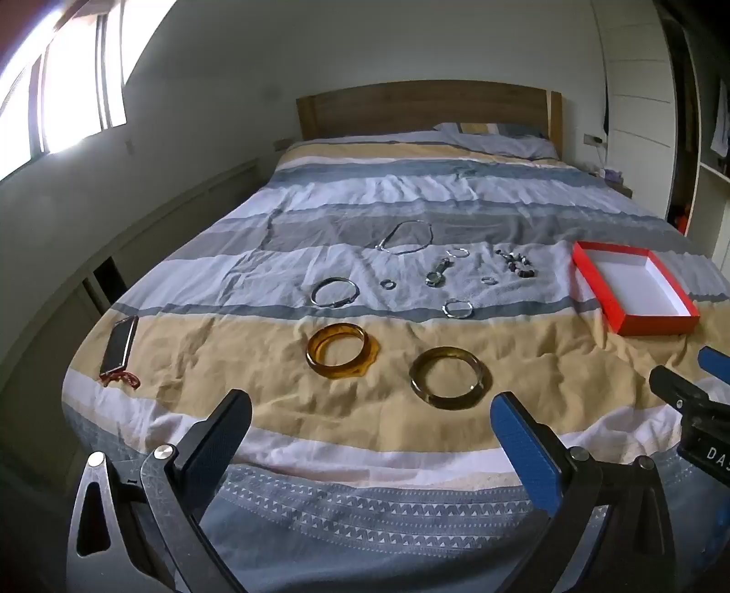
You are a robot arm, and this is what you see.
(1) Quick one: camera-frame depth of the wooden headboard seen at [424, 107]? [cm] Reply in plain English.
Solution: The camera is separated from the wooden headboard seen at [424, 107] by 144.1 cm.
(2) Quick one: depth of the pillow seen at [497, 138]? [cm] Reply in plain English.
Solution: The camera is separated from the pillow seen at [497, 138] by 131.0 cm.
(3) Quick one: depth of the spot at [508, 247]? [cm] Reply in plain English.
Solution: The camera is separated from the spot at [508, 247] by 45.9 cm.
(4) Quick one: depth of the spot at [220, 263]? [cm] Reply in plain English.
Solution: The camera is separated from the spot at [220, 263] by 53.2 cm.
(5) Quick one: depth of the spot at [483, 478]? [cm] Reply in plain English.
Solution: The camera is separated from the spot at [483, 478] by 16.0 cm.
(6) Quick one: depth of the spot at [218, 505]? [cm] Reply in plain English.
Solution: The camera is separated from the spot at [218, 505] by 16.2 cm.
